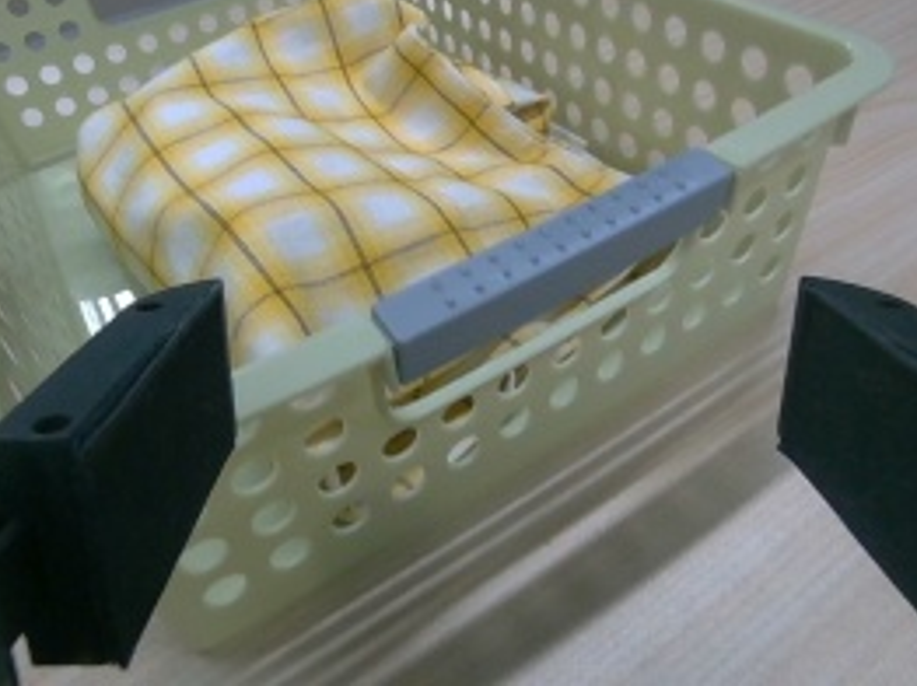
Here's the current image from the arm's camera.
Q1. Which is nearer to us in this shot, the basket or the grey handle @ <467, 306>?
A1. The grey handle

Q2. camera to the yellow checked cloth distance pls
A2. 242 millimeters

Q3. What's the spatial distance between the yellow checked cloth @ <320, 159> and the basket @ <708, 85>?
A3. 123 millimeters

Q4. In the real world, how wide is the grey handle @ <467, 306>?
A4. 14 millimeters

